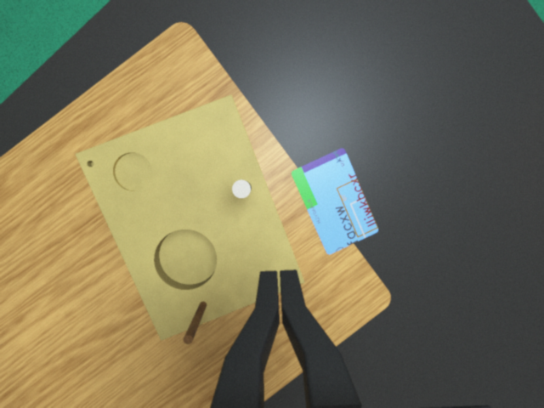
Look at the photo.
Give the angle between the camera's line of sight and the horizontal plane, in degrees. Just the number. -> 84
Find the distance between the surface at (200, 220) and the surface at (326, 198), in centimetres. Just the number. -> 11
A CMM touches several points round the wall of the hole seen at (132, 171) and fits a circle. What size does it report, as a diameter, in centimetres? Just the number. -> 3
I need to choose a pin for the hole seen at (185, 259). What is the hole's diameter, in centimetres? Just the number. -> 5
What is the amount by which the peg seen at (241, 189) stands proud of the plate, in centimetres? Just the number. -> 4
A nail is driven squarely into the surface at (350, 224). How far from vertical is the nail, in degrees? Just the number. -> 0
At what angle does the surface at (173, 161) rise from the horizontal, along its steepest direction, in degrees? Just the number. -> 0
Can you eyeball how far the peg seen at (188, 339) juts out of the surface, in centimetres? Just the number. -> 5
